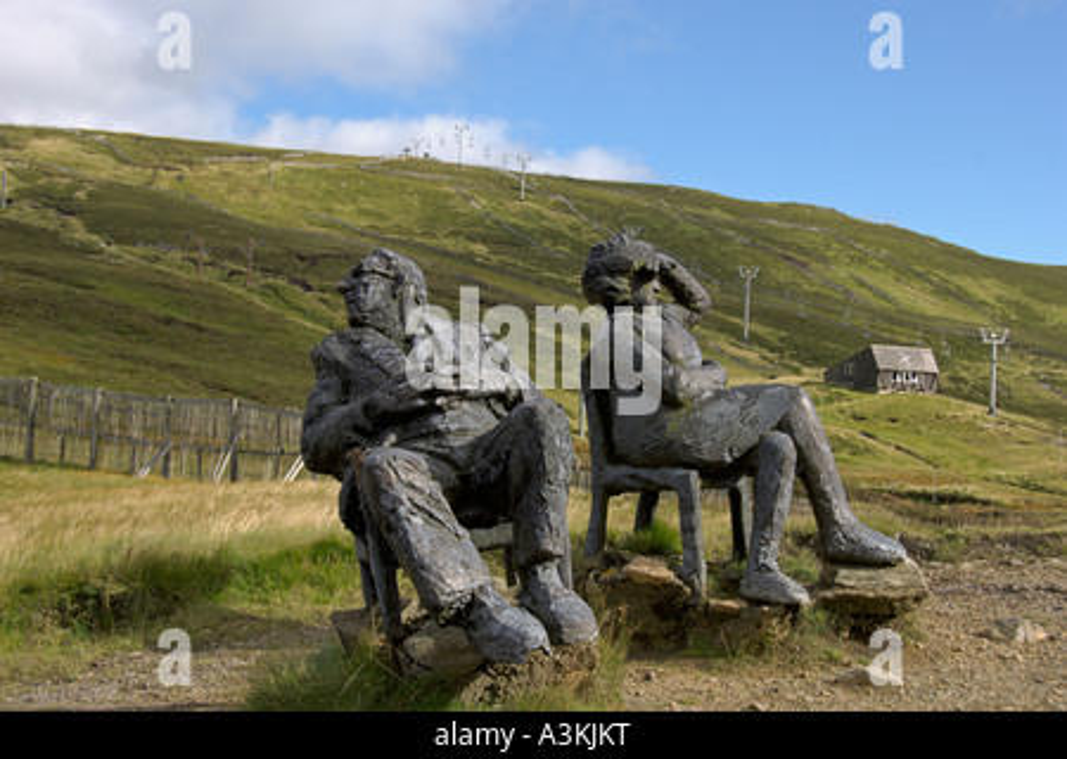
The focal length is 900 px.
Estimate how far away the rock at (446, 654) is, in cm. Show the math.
Endpoints: (397, 650), (483, 663)
Physical size ≈ 34.0 cm
Size in pixels = √((483 - 397)² + (663 - 650)²) = 87 px
Distance from the camera = focal length · physical size / size in pixels = 900 · 34.0 / 87 = 351.7 cm
